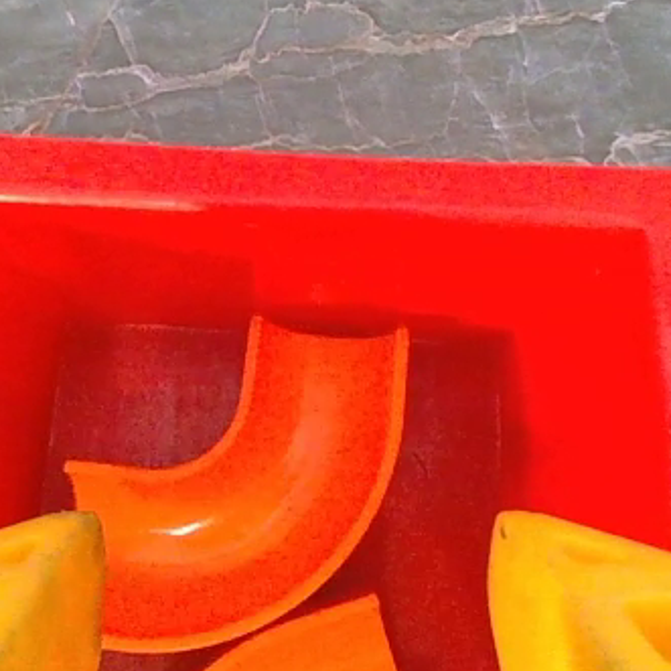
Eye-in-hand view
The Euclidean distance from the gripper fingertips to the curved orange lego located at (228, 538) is 2.4in.
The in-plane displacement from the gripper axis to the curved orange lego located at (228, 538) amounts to 0.5in to the left and 1.6in down.
